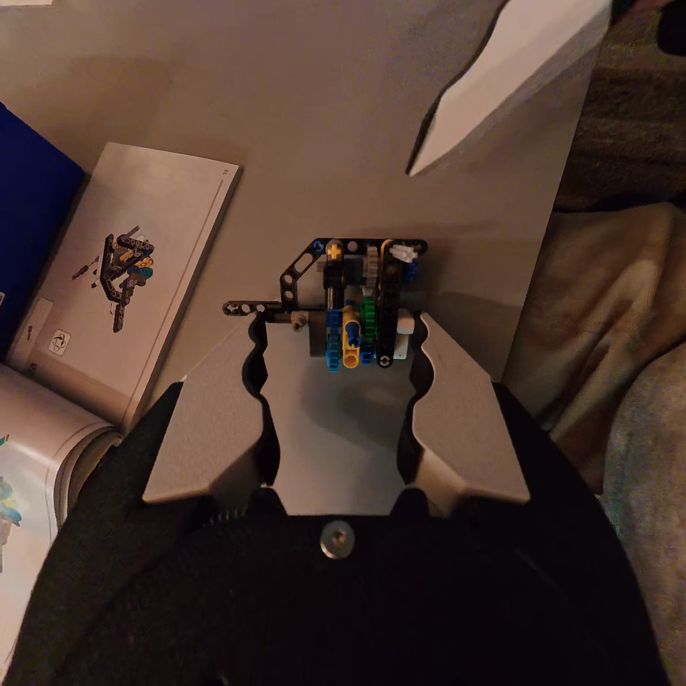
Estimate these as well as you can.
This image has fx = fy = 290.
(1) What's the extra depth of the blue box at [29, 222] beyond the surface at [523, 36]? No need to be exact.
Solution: 0.12 metres.
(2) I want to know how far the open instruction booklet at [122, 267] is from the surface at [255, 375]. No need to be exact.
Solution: 0.17 metres.
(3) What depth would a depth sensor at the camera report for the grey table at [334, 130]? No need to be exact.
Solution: 0.19 metres.
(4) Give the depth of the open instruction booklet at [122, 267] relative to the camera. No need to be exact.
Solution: 0.20 metres.
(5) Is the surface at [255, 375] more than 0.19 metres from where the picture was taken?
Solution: Nope.
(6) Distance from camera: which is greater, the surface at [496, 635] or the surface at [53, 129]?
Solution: The surface at [53, 129].
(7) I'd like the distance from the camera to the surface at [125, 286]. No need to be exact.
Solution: 0.20 metres.
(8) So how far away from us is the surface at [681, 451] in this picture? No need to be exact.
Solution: 0.12 metres.
